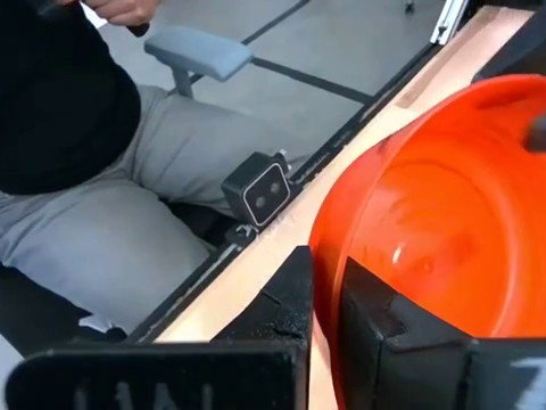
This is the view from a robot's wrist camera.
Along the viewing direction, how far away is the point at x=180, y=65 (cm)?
Along the camera's viewing axis, the point at x=180, y=65 is 76.0 cm out.
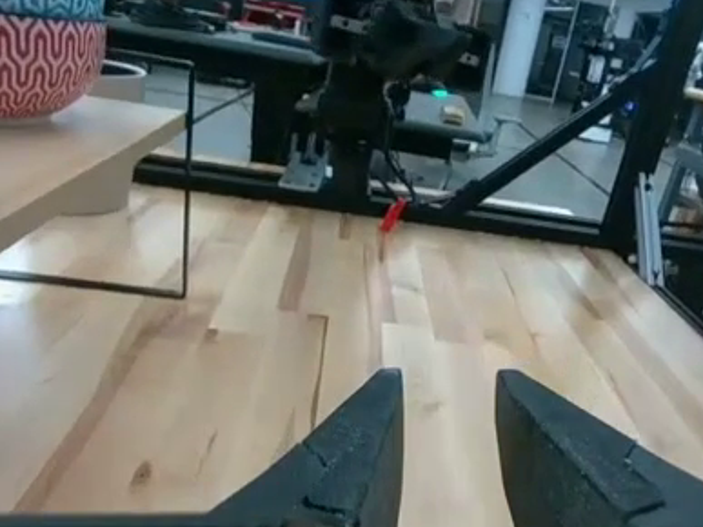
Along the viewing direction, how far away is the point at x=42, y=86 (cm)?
Along the camera's viewing axis, the point at x=42, y=86 is 31.9 cm out.
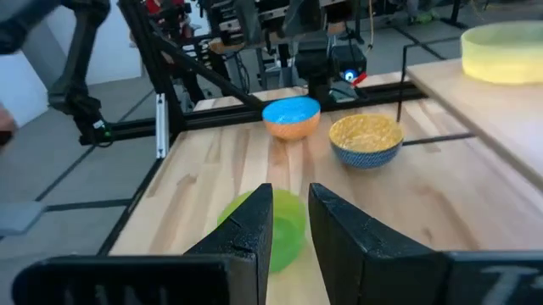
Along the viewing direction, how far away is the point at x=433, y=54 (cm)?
Along the camera's viewing axis, the point at x=433, y=54 is 301.8 cm out.
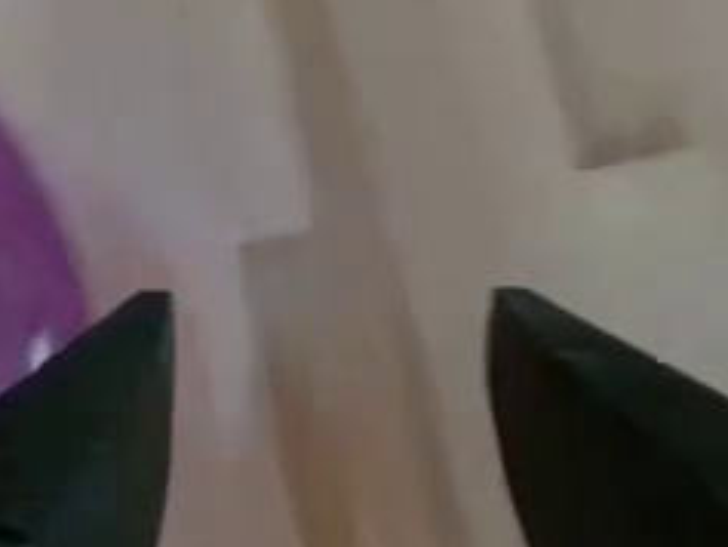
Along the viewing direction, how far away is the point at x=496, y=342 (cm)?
Along the camera's viewing axis, the point at x=496, y=342 is 10.9 cm out.
